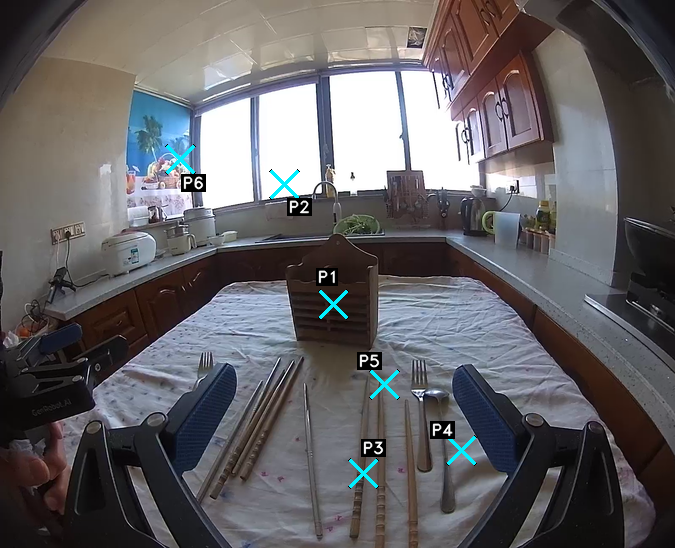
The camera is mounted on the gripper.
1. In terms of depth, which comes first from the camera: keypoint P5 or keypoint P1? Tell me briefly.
Out of keypoint P5 and keypoint P1, closest to the camera is keypoint P5.
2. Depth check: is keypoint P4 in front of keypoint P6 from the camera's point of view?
Yep.
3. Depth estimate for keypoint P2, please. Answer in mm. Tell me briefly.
Keypoint P2 is at a depth of 2108 mm.
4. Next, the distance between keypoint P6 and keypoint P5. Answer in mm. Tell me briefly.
From keypoint P6 to keypoint P5 it is 2572 mm.
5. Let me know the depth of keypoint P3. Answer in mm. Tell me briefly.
The estimated depth of keypoint P3 from the camera is 203 mm.
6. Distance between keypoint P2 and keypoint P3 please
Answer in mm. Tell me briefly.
Going straight from keypoint P2 to keypoint P3 covers 2260 mm.
